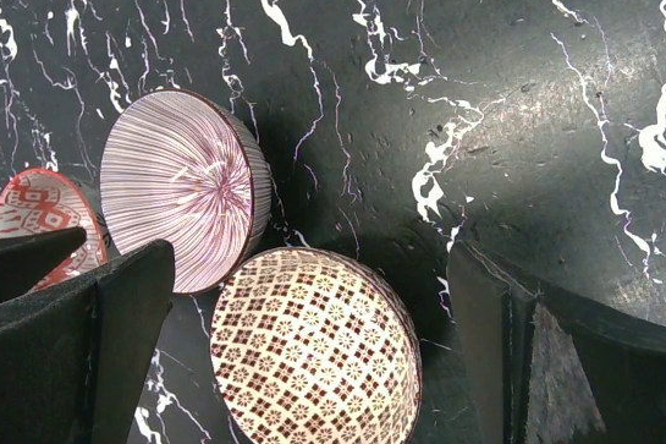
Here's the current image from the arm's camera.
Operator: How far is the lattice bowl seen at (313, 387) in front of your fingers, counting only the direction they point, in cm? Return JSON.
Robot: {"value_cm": 0.9}
